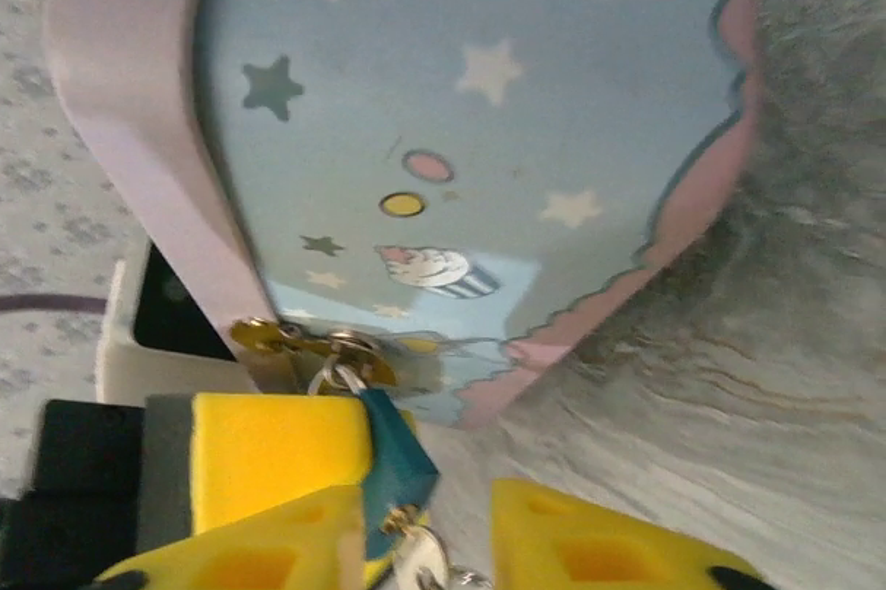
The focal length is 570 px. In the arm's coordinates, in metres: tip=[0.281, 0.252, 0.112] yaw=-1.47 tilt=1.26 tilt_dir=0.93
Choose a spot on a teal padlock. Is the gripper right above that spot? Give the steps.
Teal padlock: at (387, 454)
Going straight down, the gripper lands at: (812, 482)
Error right in the image ≈ -0.014 m
Error up in the image ≈ 0.008 m
Image right, in the arm's axes = (cos(yaw), sin(yaw)) = (cos(-1.47), sin(-1.47)) = (0.101, -0.995)
Image up, in the arm's axes = (-sin(yaw), cos(yaw)) = (0.995, 0.101)
Move = error right · image right + error up · image up = -0.014 · (0.101, -0.995) + 0.008 · (0.995, 0.101) = (0.007, 0.015) m
Target = tip + move = (0.281, 0.252) + (0.007, 0.015) = (0.288, 0.267) m
Distance to move = √(0.007² + 0.015²) = 0.017 m
Lined up (within 0.02 m)? 0.017 < 0.02, so yes
